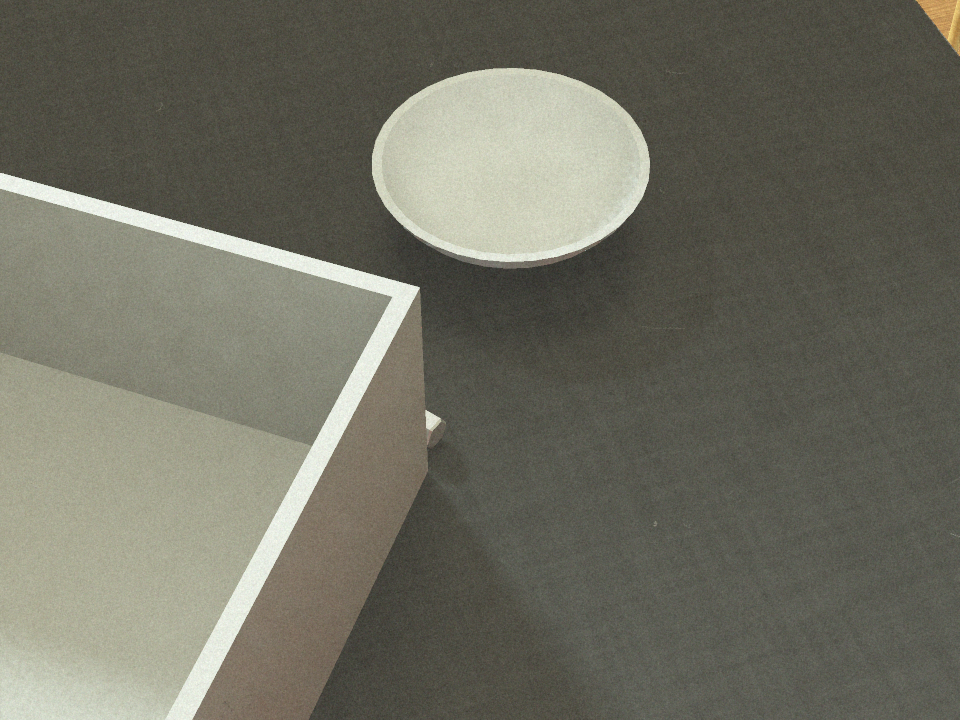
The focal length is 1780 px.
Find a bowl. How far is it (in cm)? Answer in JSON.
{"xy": [510, 167], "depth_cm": 56.0}
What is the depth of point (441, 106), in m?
0.562
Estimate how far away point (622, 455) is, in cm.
49.3
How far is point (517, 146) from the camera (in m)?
0.566
